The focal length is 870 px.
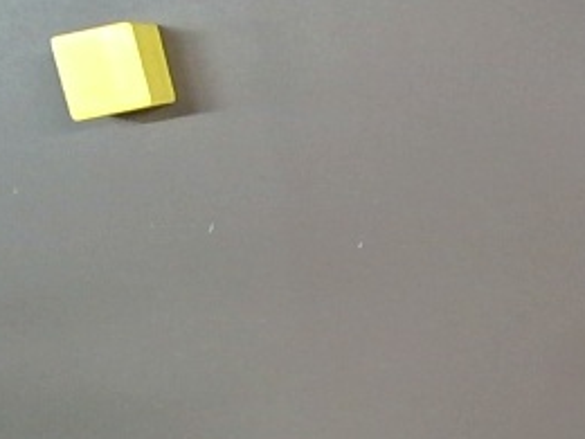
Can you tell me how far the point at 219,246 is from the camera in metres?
0.593

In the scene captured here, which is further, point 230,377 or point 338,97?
point 230,377

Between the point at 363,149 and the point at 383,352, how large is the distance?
136 mm

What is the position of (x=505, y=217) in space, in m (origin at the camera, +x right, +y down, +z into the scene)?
(0.137, -0.002, 0.551)

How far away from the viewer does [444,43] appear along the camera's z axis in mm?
539

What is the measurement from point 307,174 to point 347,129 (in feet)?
0.130

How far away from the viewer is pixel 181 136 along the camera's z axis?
58.4 centimetres

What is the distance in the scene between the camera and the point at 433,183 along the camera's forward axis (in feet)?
1.826

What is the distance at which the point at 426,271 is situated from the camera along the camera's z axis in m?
0.568

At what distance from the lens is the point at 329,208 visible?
573 millimetres

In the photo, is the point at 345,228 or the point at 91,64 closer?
the point at 91,64

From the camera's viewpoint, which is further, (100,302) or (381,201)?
(100,302)

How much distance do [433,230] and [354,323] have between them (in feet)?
0.270

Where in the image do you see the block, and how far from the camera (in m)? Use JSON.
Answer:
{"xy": [106, 68], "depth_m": 0.536}

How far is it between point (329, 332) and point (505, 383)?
0.123m

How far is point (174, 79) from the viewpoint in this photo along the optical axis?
57.9 cm

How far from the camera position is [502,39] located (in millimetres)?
531

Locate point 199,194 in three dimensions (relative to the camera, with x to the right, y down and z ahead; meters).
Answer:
(-0.058, -0.016, 0.589)
